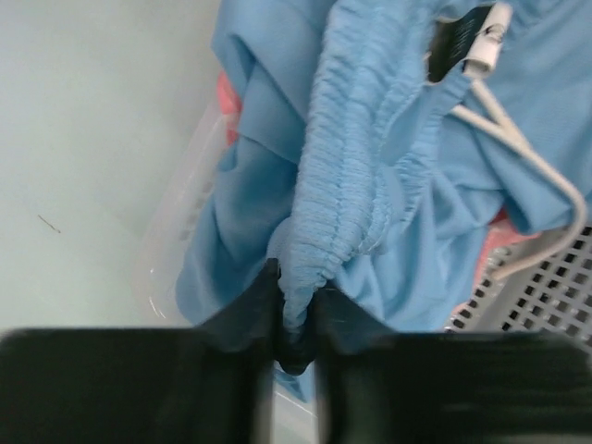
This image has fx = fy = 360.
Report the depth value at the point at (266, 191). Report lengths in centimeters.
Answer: Maybe 17.5 centimeters.
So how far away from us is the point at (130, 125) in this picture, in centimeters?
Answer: Roughly 30.4 centimeters from the viewpoint.
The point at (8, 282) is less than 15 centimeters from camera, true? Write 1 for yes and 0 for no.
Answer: 0
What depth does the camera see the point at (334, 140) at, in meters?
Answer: About 0.120 meters.
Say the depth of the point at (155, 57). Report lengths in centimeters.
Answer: I'd estimate 29.9 centimeters.
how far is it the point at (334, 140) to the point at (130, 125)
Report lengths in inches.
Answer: Looks like 9.7 inches.
